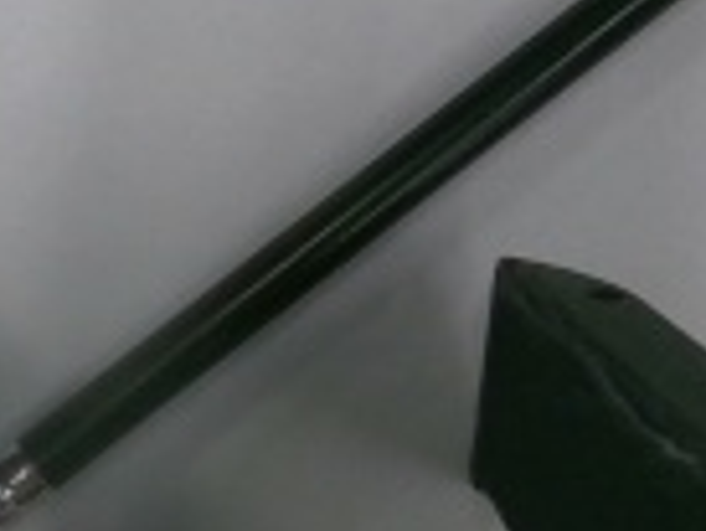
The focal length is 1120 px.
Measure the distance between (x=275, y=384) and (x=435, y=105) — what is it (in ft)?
0.101

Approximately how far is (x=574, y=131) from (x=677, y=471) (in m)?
0.051

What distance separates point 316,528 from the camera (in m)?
0.108

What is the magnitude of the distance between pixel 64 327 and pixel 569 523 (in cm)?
4.7

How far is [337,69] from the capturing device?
109 mm

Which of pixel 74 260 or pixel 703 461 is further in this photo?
pixel 74 260

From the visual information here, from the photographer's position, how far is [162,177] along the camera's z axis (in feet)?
0.344

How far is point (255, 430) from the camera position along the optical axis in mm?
107

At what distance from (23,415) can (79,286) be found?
0.043 feet

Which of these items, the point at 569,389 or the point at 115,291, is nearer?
the point at 569,389

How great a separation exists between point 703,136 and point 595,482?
0.164 feet

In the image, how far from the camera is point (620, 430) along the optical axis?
77 mm

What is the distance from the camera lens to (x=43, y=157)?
102mm

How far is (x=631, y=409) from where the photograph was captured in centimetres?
7.6

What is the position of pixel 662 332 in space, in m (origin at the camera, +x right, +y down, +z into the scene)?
(0.021, 0.005, 0.085)

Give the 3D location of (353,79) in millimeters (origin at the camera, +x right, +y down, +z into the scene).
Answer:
(0, -18, 110)

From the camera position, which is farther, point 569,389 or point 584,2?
point 584,2

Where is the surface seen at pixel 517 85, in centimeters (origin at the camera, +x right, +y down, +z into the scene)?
(1.5, -1.7, 11.1)

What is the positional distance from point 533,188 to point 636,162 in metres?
0.010

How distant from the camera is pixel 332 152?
0.358 ft

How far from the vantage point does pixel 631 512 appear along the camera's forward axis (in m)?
0.076
